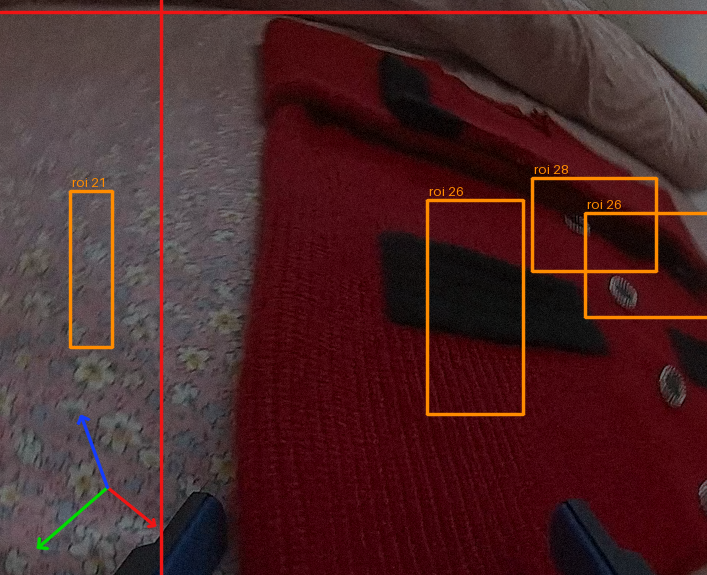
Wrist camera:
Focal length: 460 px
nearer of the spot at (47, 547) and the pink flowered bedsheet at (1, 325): The spot at (47, 547)
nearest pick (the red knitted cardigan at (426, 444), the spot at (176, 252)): The red knitted cardigan at (426, 444)
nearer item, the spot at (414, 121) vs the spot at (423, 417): The spot at (423, 417)
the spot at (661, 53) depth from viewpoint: 187.3 centimetres
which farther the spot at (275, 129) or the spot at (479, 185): The spot at (479, 185)
